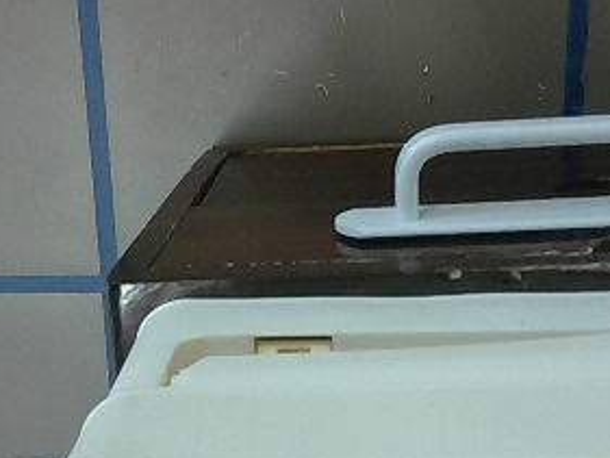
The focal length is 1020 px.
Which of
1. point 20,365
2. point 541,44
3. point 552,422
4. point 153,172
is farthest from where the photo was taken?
point 20,365

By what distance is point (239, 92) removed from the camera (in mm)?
505

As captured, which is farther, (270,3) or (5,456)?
(5,456)

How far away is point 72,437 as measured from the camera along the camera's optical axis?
56.8cm

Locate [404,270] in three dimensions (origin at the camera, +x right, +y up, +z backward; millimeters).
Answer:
(30, -13, -309)

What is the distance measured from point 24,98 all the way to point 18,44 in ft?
0.090

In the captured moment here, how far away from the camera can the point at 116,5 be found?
19.61 inches

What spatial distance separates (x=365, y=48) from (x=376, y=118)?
0.035 meters

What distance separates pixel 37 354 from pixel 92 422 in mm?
347

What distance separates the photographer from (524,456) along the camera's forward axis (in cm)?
20.3

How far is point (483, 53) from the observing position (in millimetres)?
491

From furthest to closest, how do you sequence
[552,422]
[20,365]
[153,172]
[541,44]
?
[20,365] → [153,172] → [541,44] → [552,422]

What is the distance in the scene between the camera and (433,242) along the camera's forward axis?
335 millimetres

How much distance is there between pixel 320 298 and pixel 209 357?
49 millimetres

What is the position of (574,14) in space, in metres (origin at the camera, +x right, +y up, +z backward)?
(0.128, 0.102, -0.483)

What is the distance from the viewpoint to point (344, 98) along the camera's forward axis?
1.649ft

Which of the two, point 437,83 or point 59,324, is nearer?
point 437,83

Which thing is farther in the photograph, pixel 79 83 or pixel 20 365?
pixel 20 365

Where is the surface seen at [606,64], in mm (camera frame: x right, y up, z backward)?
(145, 79, -488)

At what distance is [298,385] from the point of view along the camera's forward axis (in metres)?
0.239

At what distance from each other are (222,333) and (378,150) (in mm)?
222

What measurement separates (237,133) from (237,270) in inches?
7.92

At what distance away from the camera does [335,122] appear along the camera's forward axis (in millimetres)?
506
